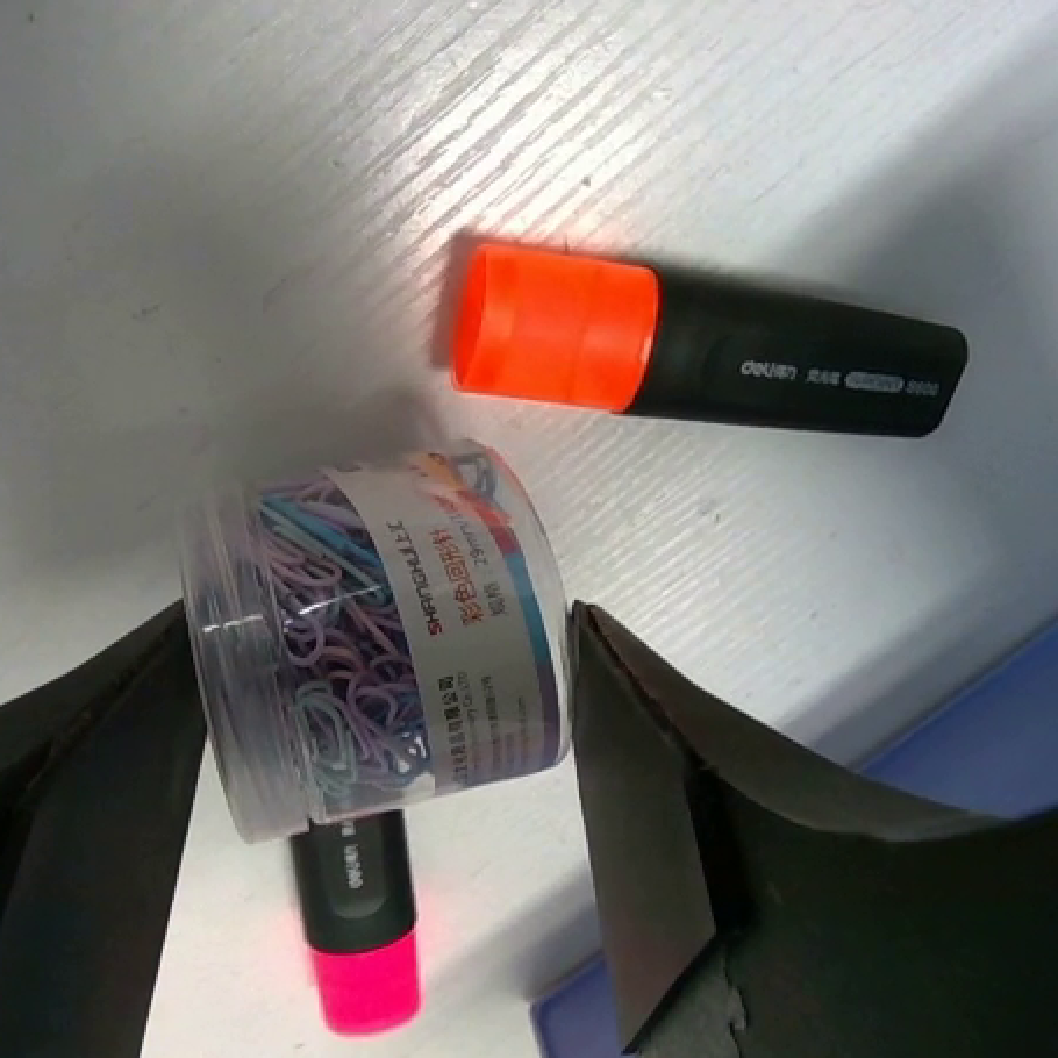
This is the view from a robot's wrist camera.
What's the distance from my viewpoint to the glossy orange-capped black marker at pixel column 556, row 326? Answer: Somewhere near 0.16 meters.
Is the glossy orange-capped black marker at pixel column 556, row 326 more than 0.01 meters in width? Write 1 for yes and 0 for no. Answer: 1
